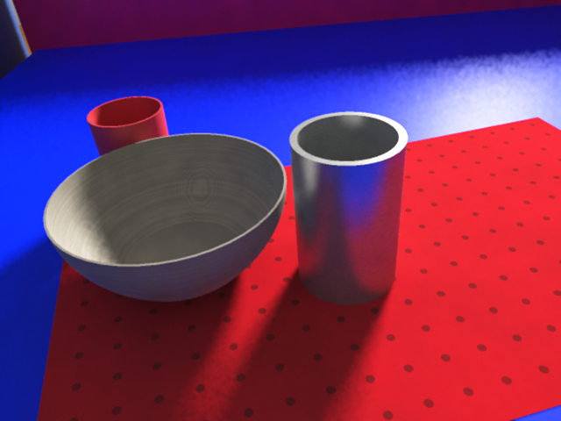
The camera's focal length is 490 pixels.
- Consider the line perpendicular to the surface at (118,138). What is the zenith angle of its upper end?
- 89 degrees
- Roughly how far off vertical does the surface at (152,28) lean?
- 0 degrees
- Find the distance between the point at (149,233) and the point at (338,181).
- 0.199 metres
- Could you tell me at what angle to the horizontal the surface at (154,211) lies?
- 49 degrees
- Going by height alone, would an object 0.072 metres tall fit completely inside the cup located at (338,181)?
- yep
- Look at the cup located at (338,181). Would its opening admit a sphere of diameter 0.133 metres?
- nope
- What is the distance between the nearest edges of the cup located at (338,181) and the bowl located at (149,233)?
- 0.006 metres
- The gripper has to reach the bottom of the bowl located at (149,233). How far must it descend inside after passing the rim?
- 0.065 metres
